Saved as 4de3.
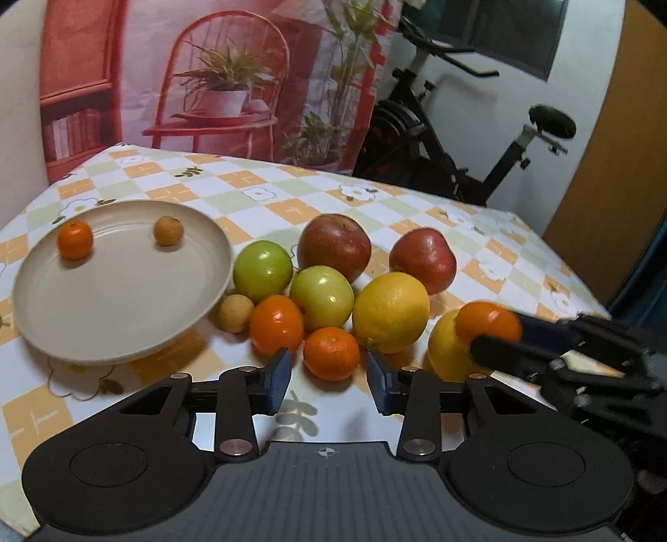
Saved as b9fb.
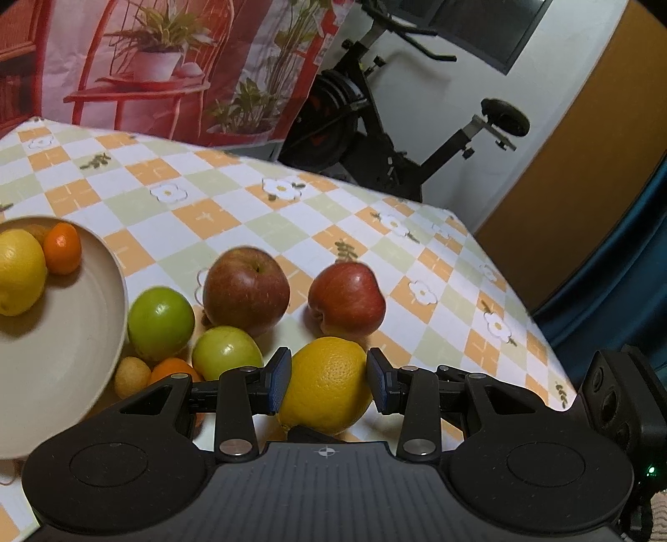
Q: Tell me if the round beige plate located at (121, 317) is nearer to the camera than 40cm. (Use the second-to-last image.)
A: Yes.
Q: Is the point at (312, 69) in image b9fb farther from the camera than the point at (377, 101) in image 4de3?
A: No.
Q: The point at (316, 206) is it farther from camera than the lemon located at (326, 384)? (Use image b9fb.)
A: Yes.
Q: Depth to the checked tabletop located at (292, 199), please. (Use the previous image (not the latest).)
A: Approximately 39.7cm.
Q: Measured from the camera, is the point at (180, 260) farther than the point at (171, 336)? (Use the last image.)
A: Yes.
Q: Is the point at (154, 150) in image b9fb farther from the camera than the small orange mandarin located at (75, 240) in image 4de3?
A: Yes.
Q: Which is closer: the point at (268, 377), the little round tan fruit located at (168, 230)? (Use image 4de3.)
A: The point at (268, 377).
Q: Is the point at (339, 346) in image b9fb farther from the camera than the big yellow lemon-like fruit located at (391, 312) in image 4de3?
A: No.
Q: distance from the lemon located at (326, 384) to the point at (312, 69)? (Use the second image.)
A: Approximately 128.4cm.
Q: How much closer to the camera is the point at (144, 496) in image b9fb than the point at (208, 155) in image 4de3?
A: 43.4cm.
